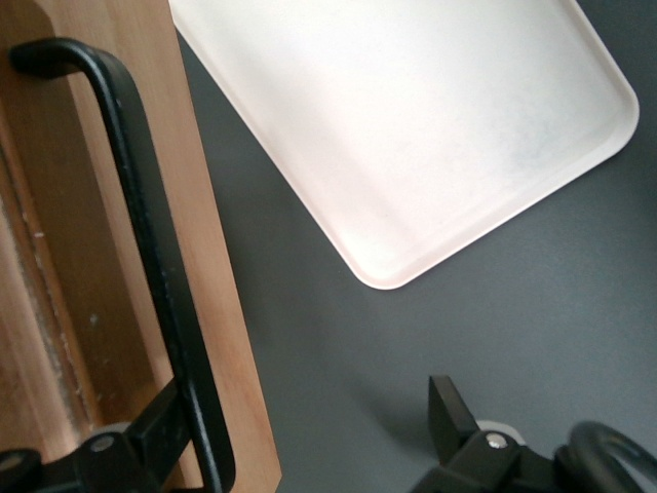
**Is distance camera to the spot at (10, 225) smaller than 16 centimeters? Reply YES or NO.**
YES

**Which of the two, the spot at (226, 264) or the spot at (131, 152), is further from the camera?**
spot at (226, 264)

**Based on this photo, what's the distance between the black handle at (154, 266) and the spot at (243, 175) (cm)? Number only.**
28.7

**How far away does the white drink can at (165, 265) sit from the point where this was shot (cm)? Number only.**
no white drink can visible

